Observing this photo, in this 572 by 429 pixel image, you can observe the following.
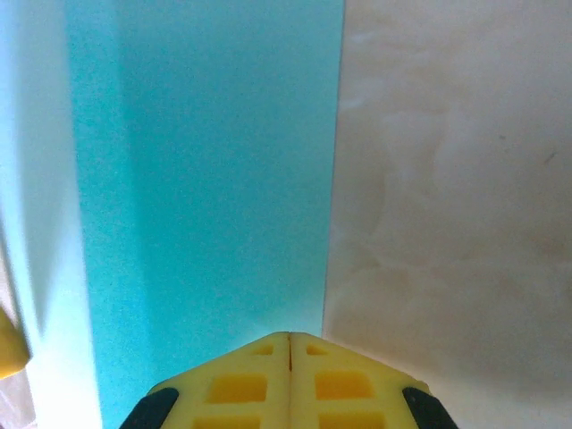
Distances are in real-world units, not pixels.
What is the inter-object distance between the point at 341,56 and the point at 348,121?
0.042 feet

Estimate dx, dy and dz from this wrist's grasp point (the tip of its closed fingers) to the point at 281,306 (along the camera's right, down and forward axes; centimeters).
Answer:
(-0.2, -1.1, 0.3)

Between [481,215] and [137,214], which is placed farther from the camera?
[137,214]

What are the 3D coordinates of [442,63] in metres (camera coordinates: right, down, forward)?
(0.028, -0.028, 0.062)

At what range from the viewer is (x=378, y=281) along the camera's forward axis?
79mm

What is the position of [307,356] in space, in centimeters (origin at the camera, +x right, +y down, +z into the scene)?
(0.5, 3.0, 7.7)

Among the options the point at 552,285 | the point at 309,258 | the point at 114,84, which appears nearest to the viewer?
the point at 552,285

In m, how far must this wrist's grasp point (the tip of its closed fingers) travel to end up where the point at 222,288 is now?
0.028

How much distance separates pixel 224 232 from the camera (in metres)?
0.101

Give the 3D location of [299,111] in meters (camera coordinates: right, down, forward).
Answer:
(0.003, -0.024, 0.079)

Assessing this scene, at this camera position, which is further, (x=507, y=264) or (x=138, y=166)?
(x=138, y=166)

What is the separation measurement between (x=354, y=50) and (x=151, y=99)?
0.208 feet

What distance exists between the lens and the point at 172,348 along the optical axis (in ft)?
0.425

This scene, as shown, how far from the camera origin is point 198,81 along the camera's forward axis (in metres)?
0.093

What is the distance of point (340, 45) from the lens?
7.1cm

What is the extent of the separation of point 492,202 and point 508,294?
0.018 m

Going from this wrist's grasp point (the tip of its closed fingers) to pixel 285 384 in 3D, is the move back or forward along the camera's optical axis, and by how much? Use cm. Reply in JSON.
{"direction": "back", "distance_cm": 2.8}

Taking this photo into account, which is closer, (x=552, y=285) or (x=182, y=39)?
(x=552, y=285)

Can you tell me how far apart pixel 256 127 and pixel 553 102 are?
0.193 ft

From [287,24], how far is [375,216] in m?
0.046

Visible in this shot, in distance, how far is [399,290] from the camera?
0.253 ft

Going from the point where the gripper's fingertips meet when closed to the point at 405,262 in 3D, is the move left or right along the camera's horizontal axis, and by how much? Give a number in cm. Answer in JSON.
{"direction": "right", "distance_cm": 2.5}

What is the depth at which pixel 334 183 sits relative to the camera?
0.261 ft

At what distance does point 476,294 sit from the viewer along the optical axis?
69 millimetres

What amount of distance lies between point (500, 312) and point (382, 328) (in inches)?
0.98

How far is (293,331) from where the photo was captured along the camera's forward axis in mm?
96

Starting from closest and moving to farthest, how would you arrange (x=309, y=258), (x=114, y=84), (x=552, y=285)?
(x=552, y=285)
(x=309, y=258)
(x=114, y=84)
